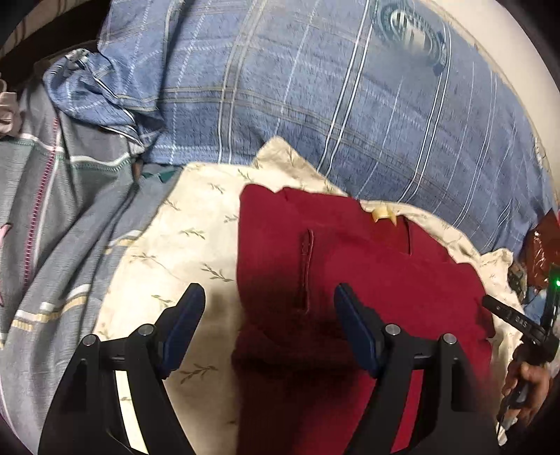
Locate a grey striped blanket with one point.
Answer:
(52, 217)

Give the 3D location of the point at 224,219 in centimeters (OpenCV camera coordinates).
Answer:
(-4.5, -0.9, 21.0)

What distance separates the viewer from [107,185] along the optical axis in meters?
0.205

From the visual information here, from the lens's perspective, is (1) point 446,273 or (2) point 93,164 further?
(1) point 446,273

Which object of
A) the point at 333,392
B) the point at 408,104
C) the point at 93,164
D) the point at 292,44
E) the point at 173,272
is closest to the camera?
the point at 333,392

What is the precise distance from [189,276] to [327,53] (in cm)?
30.7

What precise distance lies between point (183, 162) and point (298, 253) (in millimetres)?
222

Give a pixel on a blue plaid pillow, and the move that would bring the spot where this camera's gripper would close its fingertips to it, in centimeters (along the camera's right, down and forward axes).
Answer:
(315,94), offset (5.9, -20.8, 10.4)

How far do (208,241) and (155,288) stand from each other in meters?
0.062

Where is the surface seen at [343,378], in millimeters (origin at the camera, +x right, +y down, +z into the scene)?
(48, 96, 109)

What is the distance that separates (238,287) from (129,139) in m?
0.243

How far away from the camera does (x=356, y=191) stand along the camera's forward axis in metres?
0.301

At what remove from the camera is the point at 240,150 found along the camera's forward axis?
280 millimetres

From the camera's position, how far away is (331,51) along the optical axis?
0.207 meters

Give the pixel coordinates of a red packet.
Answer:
(542, 241)

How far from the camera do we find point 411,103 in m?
0.231

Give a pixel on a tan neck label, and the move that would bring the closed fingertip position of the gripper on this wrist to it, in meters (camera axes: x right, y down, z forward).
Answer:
[383, 213], offset (0.150, -0.055, 0.126)

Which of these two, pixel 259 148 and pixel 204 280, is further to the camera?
pixel 259 148

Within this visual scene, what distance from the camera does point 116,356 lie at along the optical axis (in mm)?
57

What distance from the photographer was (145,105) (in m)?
0.217

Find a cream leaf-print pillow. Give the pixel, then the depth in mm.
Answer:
(182, 245), 173 mm

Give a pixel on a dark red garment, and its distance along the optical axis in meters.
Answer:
[368, 280], 0.151 meters

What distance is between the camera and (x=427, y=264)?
0.685ft
